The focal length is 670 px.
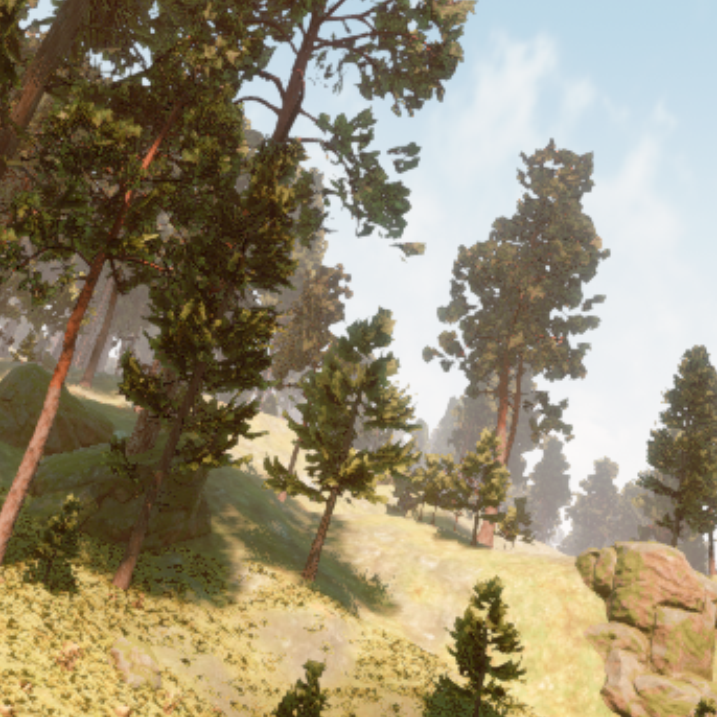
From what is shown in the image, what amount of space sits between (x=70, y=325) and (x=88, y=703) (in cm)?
1532

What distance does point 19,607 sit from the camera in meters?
22.8

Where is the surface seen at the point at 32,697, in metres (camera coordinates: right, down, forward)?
(-9.04, 9.31, 17.97)

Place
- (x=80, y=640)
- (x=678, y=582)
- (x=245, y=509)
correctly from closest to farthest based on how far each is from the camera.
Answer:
(x=80, y=640) → (x=678, y=582) → (x=245, y=509)

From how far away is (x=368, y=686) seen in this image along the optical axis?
30907 millimetres

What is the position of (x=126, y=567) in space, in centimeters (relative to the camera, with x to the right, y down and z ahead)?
(-1073, 952, 3009)

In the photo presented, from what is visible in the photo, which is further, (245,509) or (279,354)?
(279,354)

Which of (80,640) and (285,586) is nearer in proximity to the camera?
(80,640)

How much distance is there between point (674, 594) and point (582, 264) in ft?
127

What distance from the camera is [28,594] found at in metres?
24.5

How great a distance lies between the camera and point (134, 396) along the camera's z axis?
3152cm

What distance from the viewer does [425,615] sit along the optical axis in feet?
142

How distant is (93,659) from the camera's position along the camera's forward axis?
21982mm

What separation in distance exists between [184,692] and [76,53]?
39703 mm

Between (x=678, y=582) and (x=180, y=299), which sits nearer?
(x=180, y=299)

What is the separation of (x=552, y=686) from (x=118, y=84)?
40.0 m

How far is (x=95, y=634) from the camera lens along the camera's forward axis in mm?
24076

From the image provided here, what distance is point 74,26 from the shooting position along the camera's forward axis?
112ft

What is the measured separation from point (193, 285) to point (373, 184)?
17.3 m

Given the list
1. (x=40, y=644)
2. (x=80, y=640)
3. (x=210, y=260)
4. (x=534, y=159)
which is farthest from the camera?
(x=534, y=159)

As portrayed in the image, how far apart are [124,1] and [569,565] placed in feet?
155

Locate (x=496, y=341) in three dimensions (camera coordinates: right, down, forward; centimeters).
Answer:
(1322, -198, 7078)

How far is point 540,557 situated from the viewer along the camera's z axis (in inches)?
1969
